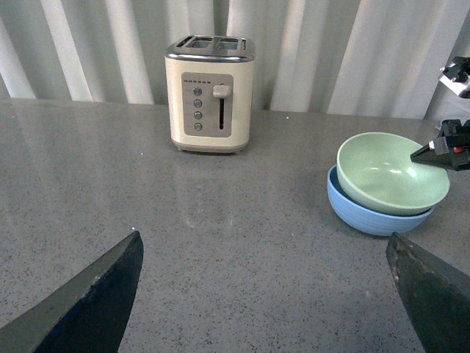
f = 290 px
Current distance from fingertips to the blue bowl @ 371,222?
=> Around 288 mm, I'd say.
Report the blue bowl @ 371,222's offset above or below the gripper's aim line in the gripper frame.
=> Shift 145 mm down.
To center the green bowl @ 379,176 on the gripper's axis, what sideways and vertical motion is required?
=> Move 205 mm right and 141 mm down.
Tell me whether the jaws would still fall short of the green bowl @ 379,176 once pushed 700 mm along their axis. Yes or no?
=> No
